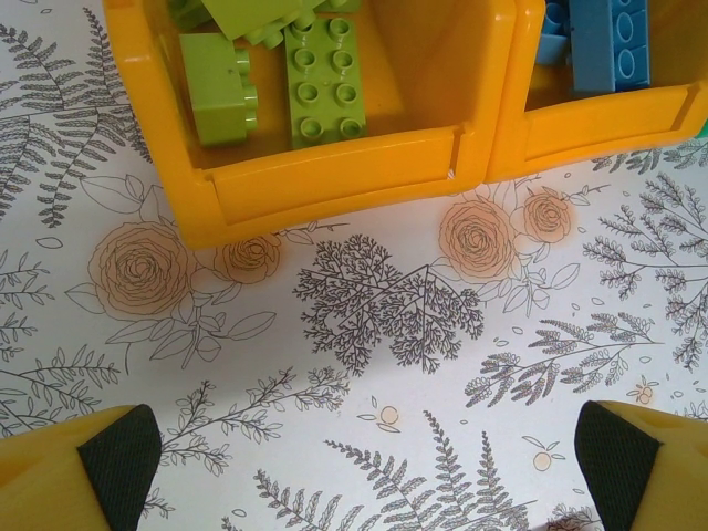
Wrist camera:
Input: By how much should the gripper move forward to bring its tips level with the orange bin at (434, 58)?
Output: About 4.8 inches.
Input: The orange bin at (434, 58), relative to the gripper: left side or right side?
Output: Right.
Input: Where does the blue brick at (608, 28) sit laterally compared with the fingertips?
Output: 4.2 inches to the right.
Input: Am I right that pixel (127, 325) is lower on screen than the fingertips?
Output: No.
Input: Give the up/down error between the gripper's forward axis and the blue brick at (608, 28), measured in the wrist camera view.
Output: 3.3 inches up.
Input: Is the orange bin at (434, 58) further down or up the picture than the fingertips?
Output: Up.
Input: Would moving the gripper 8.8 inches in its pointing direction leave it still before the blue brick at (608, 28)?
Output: No.
